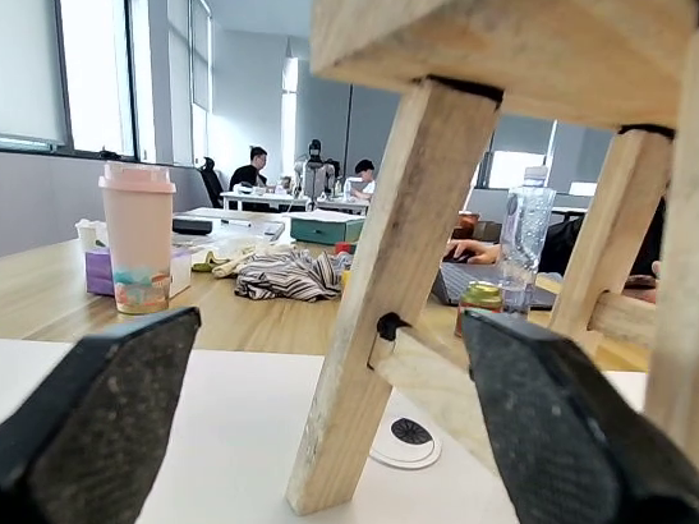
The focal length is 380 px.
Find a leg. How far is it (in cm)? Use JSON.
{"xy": [442, 127], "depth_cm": 13.6}
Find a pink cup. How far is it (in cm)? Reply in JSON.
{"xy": [136, 191], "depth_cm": 44.3}
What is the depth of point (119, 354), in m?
0.065
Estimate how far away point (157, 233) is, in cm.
47.5
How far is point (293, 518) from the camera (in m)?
0.198
